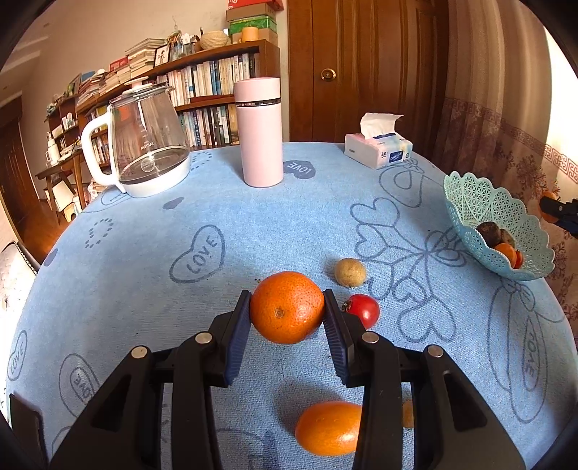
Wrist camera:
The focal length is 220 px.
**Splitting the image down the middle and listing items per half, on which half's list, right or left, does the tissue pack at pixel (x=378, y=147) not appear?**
Left.

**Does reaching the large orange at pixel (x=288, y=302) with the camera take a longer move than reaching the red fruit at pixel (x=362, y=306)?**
No.

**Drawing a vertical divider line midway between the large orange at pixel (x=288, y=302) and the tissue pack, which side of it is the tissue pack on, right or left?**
Right.

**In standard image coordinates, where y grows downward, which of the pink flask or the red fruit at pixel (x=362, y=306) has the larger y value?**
The red fruit.

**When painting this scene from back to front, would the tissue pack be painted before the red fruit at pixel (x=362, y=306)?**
Yes.

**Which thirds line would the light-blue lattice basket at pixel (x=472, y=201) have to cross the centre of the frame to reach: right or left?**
Left.

